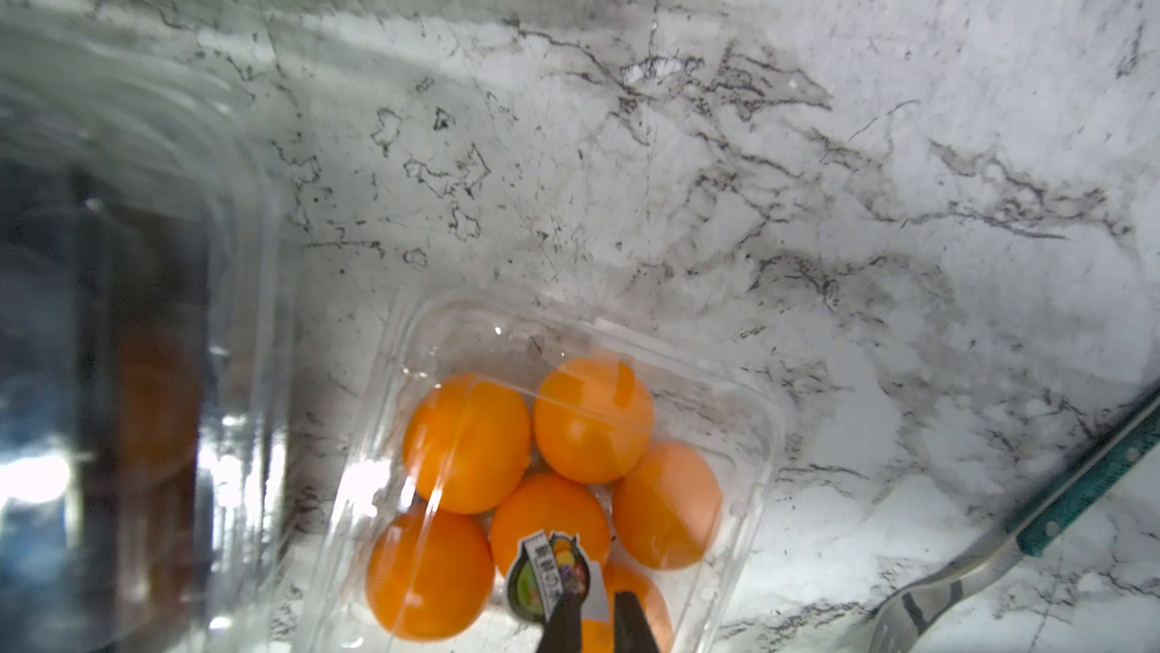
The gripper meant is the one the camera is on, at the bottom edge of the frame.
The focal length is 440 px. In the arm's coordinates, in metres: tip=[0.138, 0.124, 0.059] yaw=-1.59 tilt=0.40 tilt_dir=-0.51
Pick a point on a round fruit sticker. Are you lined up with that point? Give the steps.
Round fruit sticker: pixel (549, 577)
Going straight down, the gripper lands at: (586, 566)
Offset right in the image ≈ -0.010 m
Offset up in the image ≈ 0.000 m
Image right, in the arm's axes = (cos(yaw), sin(yaw)) = (cos(-1.59), sin(-1.59)) = (-0.019, -1.000)
Image up, in the arm's axes = (-sin(yaw), cos(yaw)) = (1.000, -0.019)
Move = offset right * image right + offset up * image up = -0.010 * (-0.019, -1.000) + 0.000 * (1.000, -0.019) = (0.000, 0.010) m
Target = tip + move = (0.138, 0.124) + (0.000, 0.010) = (0.138, 0.134) m
Length of the move = sqrt(0.000^2 + 0.010^2) = 0.010 m
Lined up (within 0.02 m)? 0.010 < 0.02, so yes
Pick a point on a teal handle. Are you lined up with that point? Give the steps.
Teal handle: pixel (1092, 479)
Going straight down, the gripper lands at: (586, 566)
Offset right in the image ≈ 0.215 m
Offset up in the image ≈ 0.002 m
Image right, in the arm's axes = (cos(yaw), sin(yaw)) = (cos(-1.59), sin(-1.59)) = (-0.019, -1.000)
Image up, in the arm's axes = (-sin(yaw), cos(yaw)) = (1.000, -0.019)
Move = offset right * image right + offset up * image up = 0.215 * (-0.019, -1.000) + 0.002 * (1.000, -0.019) = (-0.002, -0.215) m
Target = tip + move = (0.138, 0.124) + (-0.002, -0.215) = (0.136, -0.091) m
Length of the move = sqrt((-0.002)^2 + (-0.215)^2) = 0.215 m
Lined up (within 0.02 m)? 0.215 >= 0.02, so no
